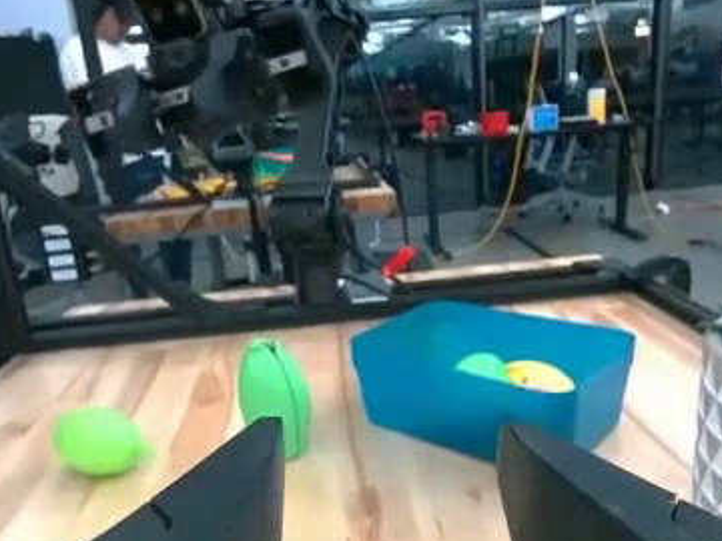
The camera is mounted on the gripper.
### Let's figure out how wide the lime toy seen at [101, 445] is. A rough figure will do. Don't use digits.
Six centimetres.

### What distance separates the blue container seen at [450, 407] from the camera? A rough figure will do. Don't use digits.
Forty-five centimetres.

### Say the depth of the lime toy seen at [101, 445]. A rough figure will do. Don't use digits.
Forty-six centimetres.

### Could you work out the distance between the lime toy seen at [101, 445] and the blue container seen at [450, 407]? A rough figure will do. Don't use digits.
Twenty-five centimetres.

